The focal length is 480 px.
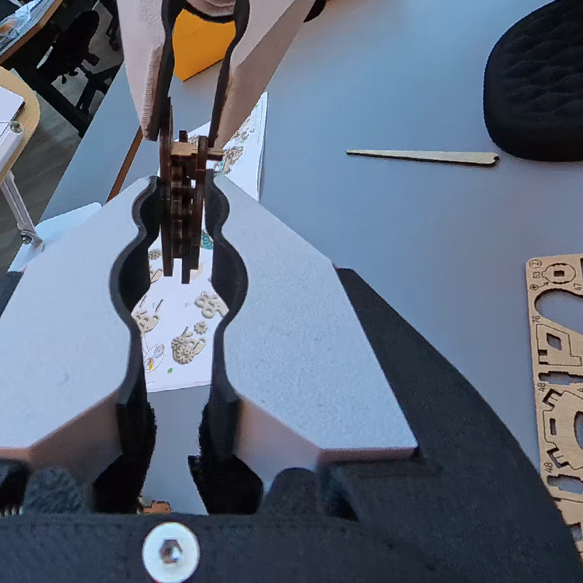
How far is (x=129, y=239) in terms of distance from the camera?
98 millimetres

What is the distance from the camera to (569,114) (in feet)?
0.89

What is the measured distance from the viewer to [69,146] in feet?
9.65

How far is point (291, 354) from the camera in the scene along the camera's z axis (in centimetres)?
8.1

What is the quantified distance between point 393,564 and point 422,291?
23.6cm

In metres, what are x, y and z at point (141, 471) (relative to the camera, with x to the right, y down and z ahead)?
(-0.098, 0.109, 0.302)

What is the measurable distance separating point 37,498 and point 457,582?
0.05 metres

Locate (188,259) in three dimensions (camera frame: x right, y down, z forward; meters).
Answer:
(-0.034, -0.011, 0.145)

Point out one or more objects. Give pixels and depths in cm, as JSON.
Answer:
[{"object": "thin wooden stick", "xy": [423, 156], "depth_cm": 32.7}, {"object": "table", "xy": [417, 53], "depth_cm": 38.6}, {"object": "booklet", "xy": [171, 330], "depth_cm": 36.3}]

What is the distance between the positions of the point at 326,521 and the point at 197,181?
0.10 m

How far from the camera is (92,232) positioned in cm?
9.8

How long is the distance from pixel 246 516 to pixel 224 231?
0.06 metres

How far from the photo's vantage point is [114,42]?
3532mm

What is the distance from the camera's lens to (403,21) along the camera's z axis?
1.373 feet

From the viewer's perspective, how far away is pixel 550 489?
0.22m
